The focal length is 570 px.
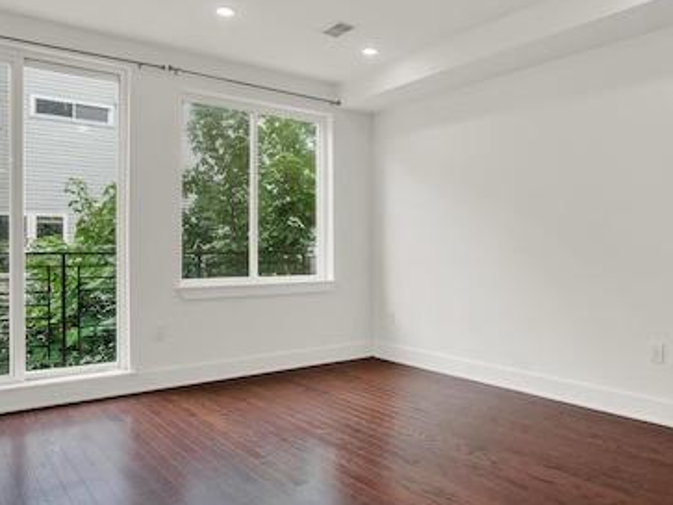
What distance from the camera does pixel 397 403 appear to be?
4.14 metres

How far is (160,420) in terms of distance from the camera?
3945 mm

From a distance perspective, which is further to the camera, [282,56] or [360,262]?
[360,262]

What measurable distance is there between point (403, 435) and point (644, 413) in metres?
1.59

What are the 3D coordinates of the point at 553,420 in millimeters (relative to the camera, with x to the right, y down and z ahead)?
(1421, 1098, 3598)

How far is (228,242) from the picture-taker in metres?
5.26

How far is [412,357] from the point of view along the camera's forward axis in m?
5.44

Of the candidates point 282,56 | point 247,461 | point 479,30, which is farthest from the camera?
point 282,56

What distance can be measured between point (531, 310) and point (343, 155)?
8.29 ft

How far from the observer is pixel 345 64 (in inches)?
200

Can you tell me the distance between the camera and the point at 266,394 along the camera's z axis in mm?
4551

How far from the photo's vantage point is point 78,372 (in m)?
4.59

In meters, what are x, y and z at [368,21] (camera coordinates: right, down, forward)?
(0.24, -1.65, 4.10)

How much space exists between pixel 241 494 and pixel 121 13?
3.28m

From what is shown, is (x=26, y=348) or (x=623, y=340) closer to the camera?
(x=623, y=340)

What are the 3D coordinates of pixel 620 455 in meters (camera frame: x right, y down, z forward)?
(1.54, 1.10, 2.94)

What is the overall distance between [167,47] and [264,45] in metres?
0.78

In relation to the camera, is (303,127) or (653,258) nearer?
(653,258)

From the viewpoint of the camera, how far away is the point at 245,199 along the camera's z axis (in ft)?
17.6

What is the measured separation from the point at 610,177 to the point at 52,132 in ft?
13.2

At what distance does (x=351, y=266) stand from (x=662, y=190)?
3140 millimetres

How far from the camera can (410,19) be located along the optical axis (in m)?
4.03

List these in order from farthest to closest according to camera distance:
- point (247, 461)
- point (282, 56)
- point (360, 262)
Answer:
point (360, 262), point (282, 56), point (247, 461)
